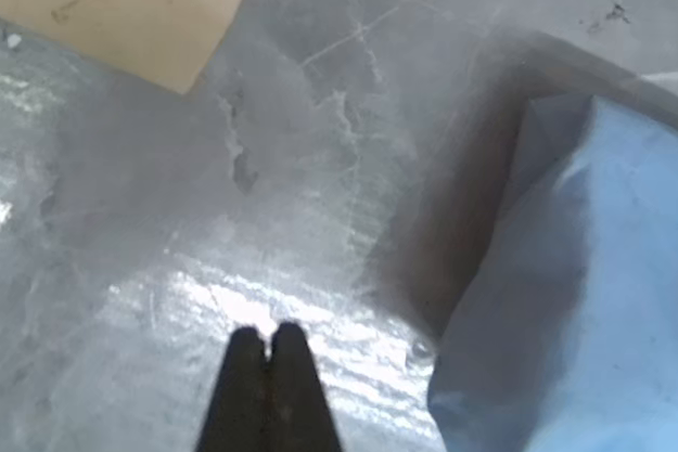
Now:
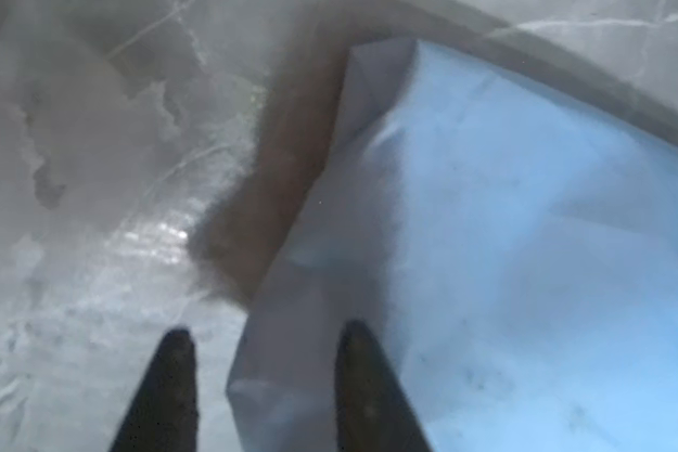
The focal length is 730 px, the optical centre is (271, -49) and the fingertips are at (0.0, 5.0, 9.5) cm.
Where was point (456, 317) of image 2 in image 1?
[645, 334]
